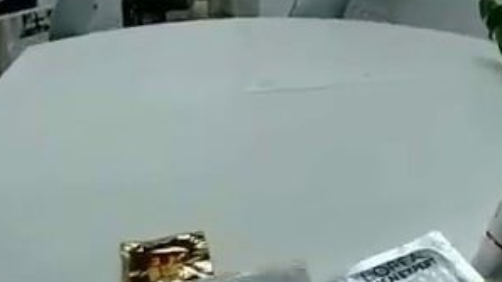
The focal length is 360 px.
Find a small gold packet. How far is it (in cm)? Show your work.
Location: (174, 259)
Edges: (121, 278), (210, 265)
Apparent size = √((210 − 121)² + (278 − 265)²) = 90 px
Physical size ≈ 6.4 cm
Depth = focal length × physical size / apparent size = 360 × 6.4 / 90 = 25.6 cm
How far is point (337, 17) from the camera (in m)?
1.37
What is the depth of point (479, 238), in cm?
26.4
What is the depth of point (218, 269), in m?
0.25
